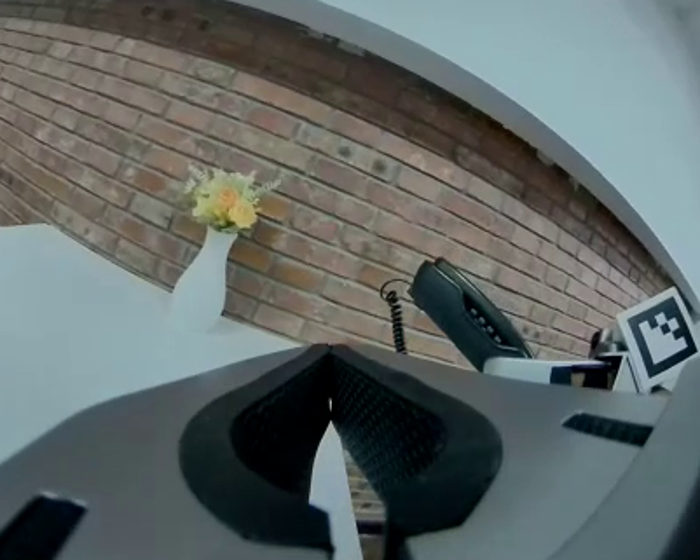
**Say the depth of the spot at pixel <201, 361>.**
16.0 inches

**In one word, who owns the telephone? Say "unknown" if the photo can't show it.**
Unknown

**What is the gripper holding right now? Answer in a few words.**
Nothing, it's empty.

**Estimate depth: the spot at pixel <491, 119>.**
21.6 inches

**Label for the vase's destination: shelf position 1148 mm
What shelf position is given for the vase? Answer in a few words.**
1148 mm

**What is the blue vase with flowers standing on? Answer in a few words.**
The vase is white, on a white surface.

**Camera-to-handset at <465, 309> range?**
10.3 inches

